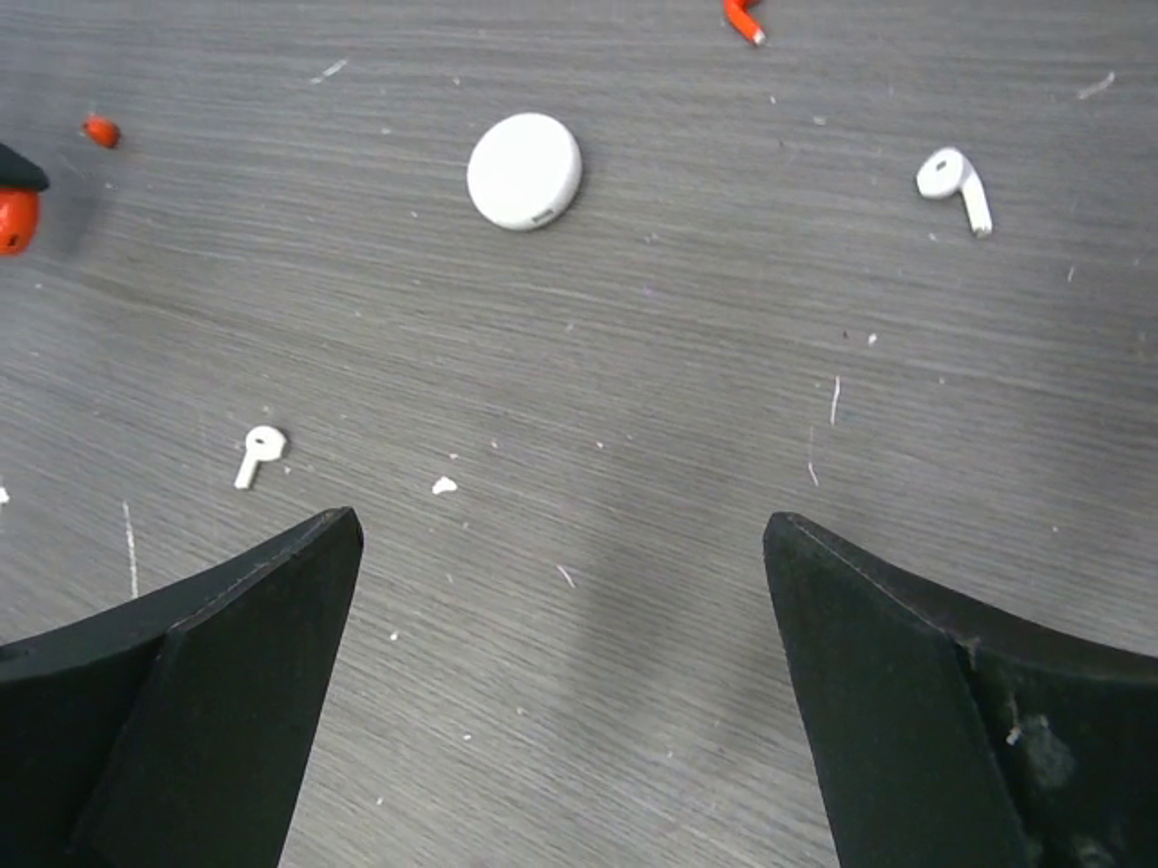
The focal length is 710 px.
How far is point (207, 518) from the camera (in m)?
0.331
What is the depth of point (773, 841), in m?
0.219
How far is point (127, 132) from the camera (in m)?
0.423
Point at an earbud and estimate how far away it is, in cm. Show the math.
Location: (947, 172)
Edges: (927, 160), (992, 225)
Size in pixels = √((992 - 927)² + (225 - 160)²) = 92 px
True size ≈ 3.1 cm
Distance = focal length × true size / size in pixels = 710 × 3.1 / 92 = 23.9 cm
